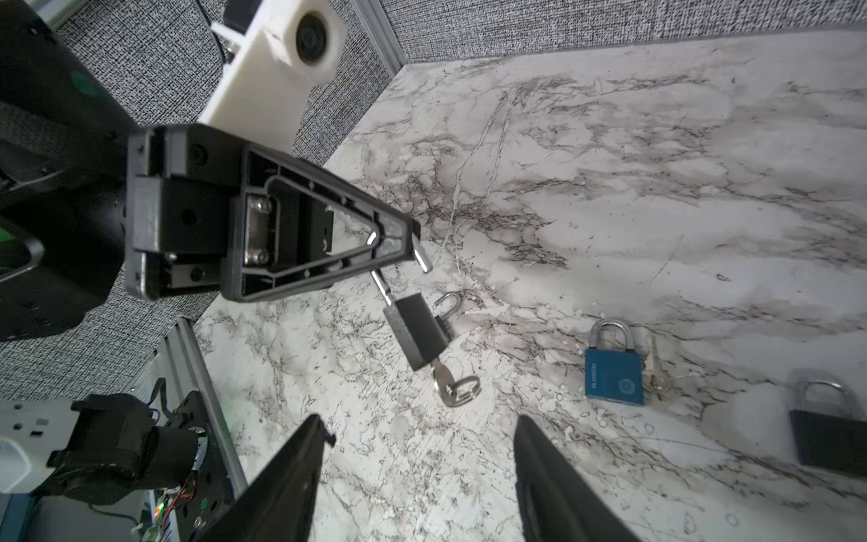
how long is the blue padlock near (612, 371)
6.1 centimetres
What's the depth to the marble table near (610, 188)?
32.2 centimetres
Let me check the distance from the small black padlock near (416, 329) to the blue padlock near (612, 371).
19.1 centimetres
